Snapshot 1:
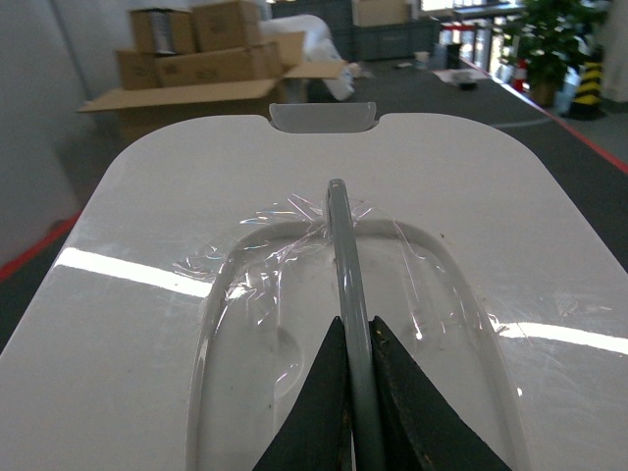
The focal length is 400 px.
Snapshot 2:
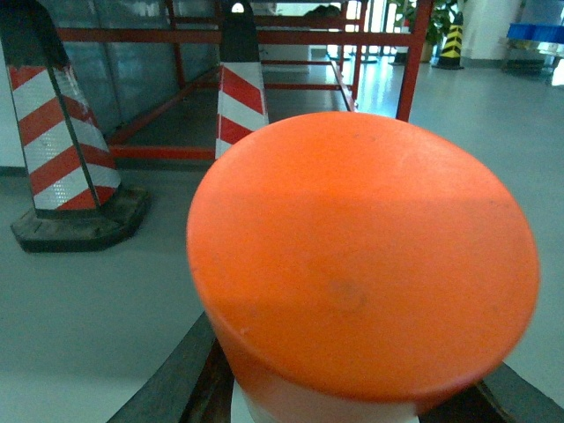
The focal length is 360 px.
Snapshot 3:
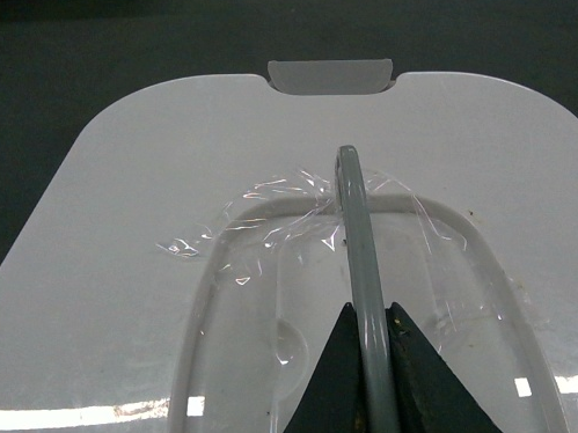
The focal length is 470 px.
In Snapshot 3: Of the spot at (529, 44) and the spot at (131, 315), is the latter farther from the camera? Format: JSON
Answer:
{"answer": false}
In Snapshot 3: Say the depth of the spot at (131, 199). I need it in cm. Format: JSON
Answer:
{"answer_cm": 17.2}
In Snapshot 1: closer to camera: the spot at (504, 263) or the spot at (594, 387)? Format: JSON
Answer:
{"answer": "spot at (594, 387)"}
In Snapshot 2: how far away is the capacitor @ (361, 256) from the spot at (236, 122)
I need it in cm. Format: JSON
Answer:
{"answer_cm": 98.1}
